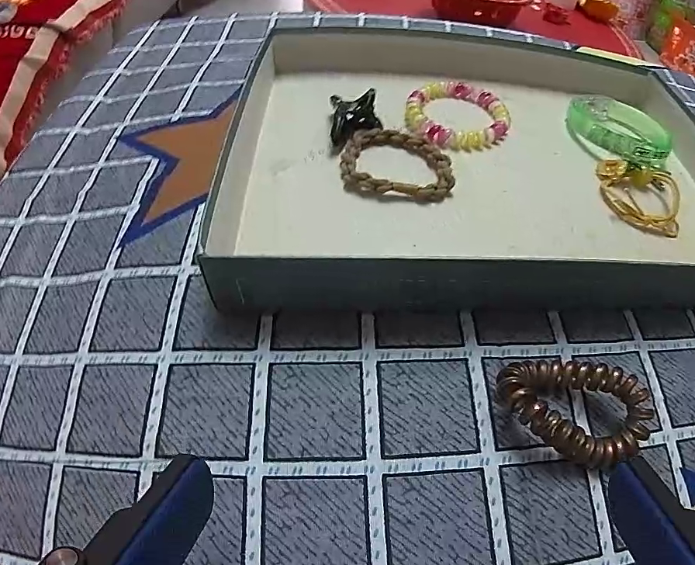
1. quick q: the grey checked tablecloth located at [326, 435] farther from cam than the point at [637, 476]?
Yes.
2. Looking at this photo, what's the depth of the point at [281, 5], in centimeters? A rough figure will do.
~189 centimeters.
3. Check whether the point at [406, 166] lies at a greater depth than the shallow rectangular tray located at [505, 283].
Yes.
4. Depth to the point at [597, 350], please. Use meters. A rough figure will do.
~0.18 meters.
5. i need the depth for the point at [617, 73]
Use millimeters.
~299 millimeters.
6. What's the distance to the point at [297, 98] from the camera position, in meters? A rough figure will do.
~0.29 meters.
